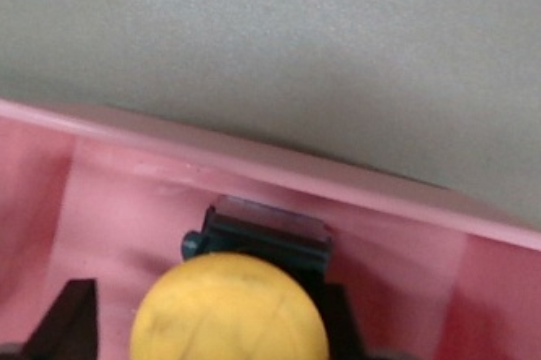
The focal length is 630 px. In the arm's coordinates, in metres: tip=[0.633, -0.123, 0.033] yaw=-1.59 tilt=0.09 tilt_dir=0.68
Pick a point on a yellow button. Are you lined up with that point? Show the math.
Yellow button: pixel (228, 354)
Going straight down, the gripper lands at: (209, 316)
Offset right in the image ≈ 0.010 m
Offset up in the image ≈ 0.011 m (measured parallel to the ground, though from here the point appears below the landing spot)
Image right, in the arm's axes = (cos(yaw), sin(yaw)) = (cos(-1.59), sin(-1.59)) = (-0.019, -1.000)
Image up, in the arm's axes = (-sin(yaw), cos(yaw)) = (1.000, -0.019)
Move = offset right × image right + offset up × image up = 0.010 × (-0.019, -1.000) + 0.011 × (1.000, -0.019) = (0.011, -0.010) m
Target = tip + move = (0.633, -0.123) + (0.011, -0.010) = (0.644, -0.133) m
Distance to move = √(0.011² + (-0.010)²) = 0.015 m
Lined up (within 0.02 m)? 0.015 < 0.02, so yes
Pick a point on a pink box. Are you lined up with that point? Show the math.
Pink box: pixel (5, 184)
Going straight down, the gripper lands at: (209, 316)
Offset right in the image ≈ -0.051 m
Offset up in the image ≈ 0.036 m
Image right, in the arm's axes = (cos(yaw), sin(yaw)) = (cos(-1.59), sin(-1.59)) = (-0.019, -1.000)
Image up, in the arm's axes = (-sin(yaw), cos(yaw)) = (1.000, -0.019)
Move = offset right × image right + offset up × image up = -0.051 × (-0.019, -1.000) + 0.036 × (1.000, -0.019) = (0.037, 0.050) m
Target = tip + move = (0.633, -0.123) + (0.037, 0.050) = (0.670, -0.073) m
Distance to move = √(0.037² + 0.050²) = 0.062 m
Lined up (within 0.02 m)? 0.062 ≥ 0.02, so no
